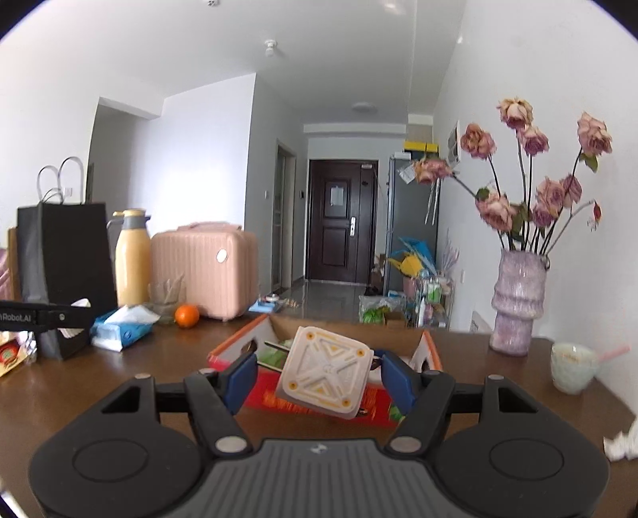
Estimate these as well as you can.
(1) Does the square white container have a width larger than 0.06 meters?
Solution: nope
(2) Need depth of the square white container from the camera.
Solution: 0.129 meters
